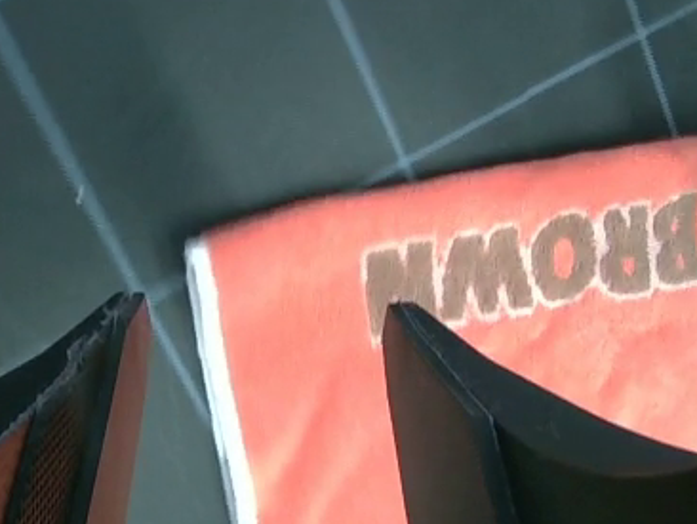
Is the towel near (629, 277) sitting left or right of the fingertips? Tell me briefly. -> Easy: right.
